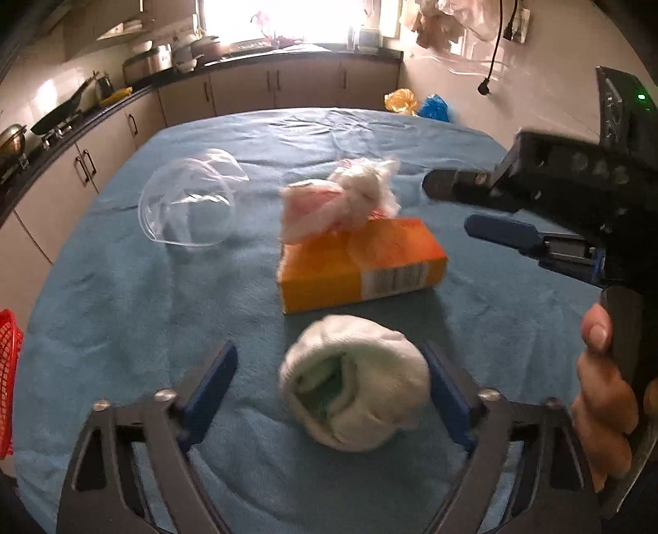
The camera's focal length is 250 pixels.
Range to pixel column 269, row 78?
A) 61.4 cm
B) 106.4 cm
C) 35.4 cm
B)
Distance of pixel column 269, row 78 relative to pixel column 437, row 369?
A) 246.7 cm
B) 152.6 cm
B)
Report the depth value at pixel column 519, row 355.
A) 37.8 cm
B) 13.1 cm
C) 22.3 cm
B)
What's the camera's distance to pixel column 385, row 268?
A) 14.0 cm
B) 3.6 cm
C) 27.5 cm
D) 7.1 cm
A)
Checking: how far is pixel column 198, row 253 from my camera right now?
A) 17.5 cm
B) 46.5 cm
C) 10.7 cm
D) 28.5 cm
A)
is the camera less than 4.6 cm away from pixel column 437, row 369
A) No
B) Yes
A)
